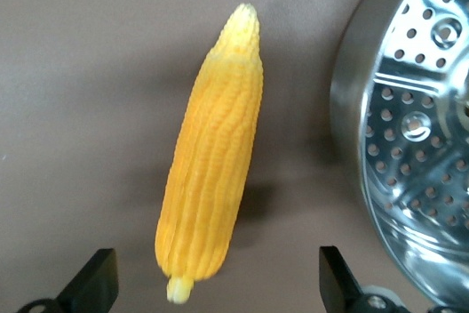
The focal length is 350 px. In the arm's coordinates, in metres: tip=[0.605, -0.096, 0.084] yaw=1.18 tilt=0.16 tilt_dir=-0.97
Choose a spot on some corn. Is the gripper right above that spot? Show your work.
Corn: pixel (215, 141)
Where the gripper would land: (230, 205)
Offset right in the picture ≈ -0.007 m
Offset up in the picture ≈ 0.041 m
Picture right, in the arm's axes = (cos(yaw), sin(yaw)) = (cos(1.18), sin(1.18)) = (0.381, 0.925)
Picture up, in the arm's axes = (-sin(yaw), cos(yaw)) = (-0.925, 0.381)
Move = offset right × picture right + offset up × picture up = -0.007 × (0.381, 0.925) + 0.041 × (-0.925, 0.381) = (-0.041, 0.009) m
Target = tip + move = (0.605, -0.096) + (-0.041, 0.009) = (0.564, -0.087) m
Distance to move = √((-0.041)² + 0.009²) = 0.042 m
Lined up (within 0.02 m)? 0.042 ≥ 0.02, so no
